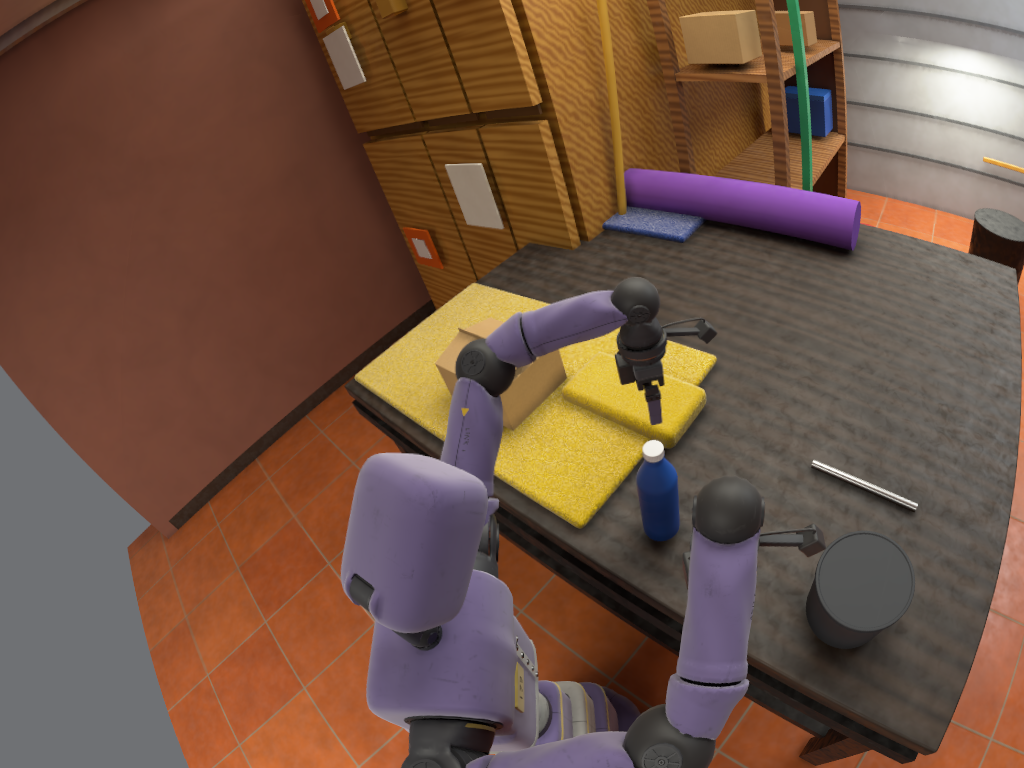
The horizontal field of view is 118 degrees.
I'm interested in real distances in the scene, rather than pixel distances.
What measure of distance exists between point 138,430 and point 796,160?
13.371 ft

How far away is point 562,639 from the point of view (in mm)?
1640

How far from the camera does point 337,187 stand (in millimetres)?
2776

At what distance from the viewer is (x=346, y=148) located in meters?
2.718

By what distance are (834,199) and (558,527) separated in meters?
1.409

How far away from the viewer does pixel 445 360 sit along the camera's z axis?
132.8 cm

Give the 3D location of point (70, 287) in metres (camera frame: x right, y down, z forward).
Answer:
(-2.307, -0.504, 1.844)

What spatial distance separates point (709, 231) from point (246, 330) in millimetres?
2536

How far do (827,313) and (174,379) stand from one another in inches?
122.97

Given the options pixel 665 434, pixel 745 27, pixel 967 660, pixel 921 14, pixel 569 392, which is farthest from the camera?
pixel 921 14

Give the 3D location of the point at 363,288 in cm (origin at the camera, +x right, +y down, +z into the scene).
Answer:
(-98.2, -63.1, 315.1)

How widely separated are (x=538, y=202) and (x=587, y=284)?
43.1cm

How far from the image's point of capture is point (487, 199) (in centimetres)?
195.3

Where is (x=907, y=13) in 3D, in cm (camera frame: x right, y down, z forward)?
(279.9, -262.2, 200.7)

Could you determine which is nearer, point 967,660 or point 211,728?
point 967,660

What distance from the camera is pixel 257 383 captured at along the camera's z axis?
9.278 feet

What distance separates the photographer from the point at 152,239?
2.106 metres

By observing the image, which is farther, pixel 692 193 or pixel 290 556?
pixel 290 556

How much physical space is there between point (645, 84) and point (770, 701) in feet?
7.731

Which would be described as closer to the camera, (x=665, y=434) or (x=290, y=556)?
(x=665, y=434)

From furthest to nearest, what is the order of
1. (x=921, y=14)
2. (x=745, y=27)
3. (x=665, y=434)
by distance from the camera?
(x=921, y=14) > (x=745, y=27) > (x=665, y=434)

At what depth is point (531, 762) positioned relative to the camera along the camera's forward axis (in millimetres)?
368

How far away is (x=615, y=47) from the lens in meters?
1.670
